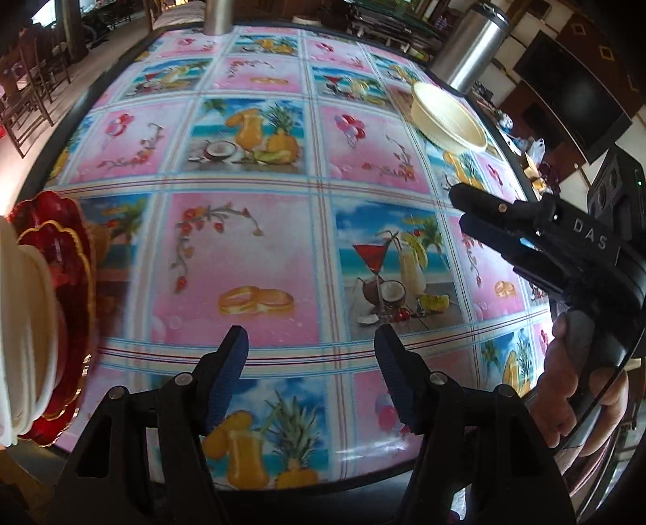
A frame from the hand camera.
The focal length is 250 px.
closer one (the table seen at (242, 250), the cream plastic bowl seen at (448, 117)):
table
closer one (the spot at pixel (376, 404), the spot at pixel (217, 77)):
spot at pixel (376, 404)
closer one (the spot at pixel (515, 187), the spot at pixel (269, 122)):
spot at pixel (269, 122)
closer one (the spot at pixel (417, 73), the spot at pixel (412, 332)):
spot at pixel (412, 332)
